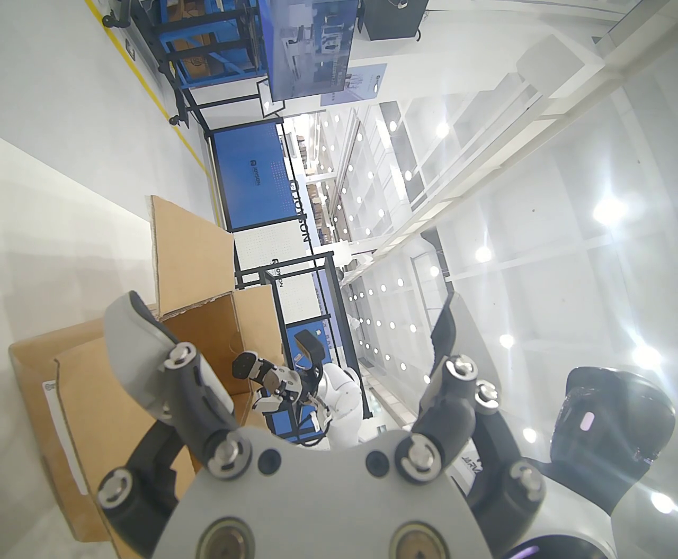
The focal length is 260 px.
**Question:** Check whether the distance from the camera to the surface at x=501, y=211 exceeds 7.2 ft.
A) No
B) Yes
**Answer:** B)

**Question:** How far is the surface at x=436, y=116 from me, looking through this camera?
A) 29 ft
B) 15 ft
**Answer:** B)

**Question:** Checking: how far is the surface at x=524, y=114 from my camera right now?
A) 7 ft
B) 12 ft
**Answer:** B)

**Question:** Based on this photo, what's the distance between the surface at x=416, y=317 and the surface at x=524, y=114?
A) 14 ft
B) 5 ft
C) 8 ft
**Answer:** A)

